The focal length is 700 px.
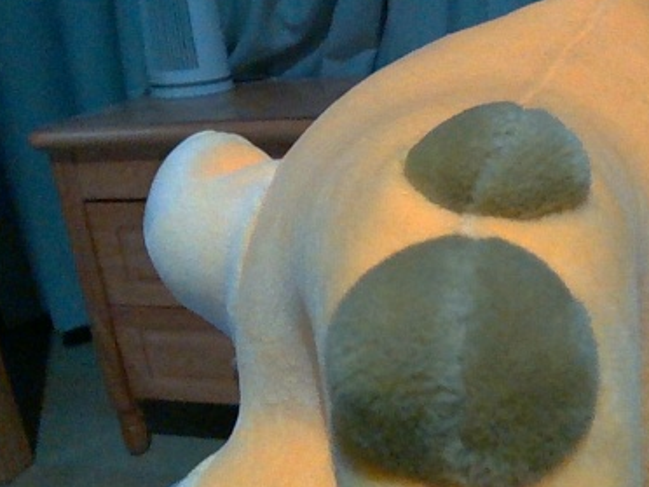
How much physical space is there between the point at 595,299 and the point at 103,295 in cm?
99.6

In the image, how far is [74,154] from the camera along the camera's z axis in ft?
3.07

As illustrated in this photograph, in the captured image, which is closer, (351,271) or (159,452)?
(351,271)

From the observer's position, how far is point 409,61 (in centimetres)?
14.1

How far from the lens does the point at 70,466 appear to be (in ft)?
3.73

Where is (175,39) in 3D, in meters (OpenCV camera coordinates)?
(-0.220, -0.304, 1.068)

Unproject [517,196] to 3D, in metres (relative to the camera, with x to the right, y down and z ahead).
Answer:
(0.019, -0.005, 0.068)

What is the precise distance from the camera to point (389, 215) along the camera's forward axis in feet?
0.24

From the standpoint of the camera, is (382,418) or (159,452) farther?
(159,452)

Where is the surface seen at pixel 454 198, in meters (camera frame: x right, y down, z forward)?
(0.013, -0.005, 0.071)

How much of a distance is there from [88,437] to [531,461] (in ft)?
4.13

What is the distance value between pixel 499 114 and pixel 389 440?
35 millimetres

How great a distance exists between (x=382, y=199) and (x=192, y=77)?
3.436ft

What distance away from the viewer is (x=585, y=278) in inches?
2.62

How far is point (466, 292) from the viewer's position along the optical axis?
0.203ft

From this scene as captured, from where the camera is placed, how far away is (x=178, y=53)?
3.518 ft

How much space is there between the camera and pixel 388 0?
1073 mm

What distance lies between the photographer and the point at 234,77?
3.773 feet

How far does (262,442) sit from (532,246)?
0.215 feet
